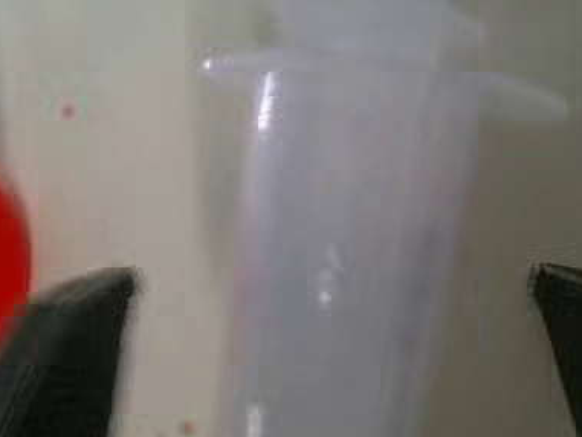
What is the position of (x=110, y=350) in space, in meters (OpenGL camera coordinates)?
(-0.026, -0.019, -0.085)

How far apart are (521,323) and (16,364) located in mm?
71

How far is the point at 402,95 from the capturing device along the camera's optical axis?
87 millimetres

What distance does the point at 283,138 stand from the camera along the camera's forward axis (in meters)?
0.091

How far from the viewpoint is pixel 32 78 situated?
165 mm

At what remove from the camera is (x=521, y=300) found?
0.305ft

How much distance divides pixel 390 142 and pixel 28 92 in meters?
0.120

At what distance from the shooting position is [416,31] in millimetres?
90

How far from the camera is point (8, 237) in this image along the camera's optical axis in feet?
0.560

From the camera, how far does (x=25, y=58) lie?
0.166 m

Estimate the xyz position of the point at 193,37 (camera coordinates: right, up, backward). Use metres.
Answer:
(-0.021, 0.040, -0.133)

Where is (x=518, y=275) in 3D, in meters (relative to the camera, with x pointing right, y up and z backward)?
(0.035, -0.009, -0.094)

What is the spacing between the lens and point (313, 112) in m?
0.089

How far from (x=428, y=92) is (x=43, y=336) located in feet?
0.199

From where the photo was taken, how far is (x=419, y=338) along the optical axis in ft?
0.297
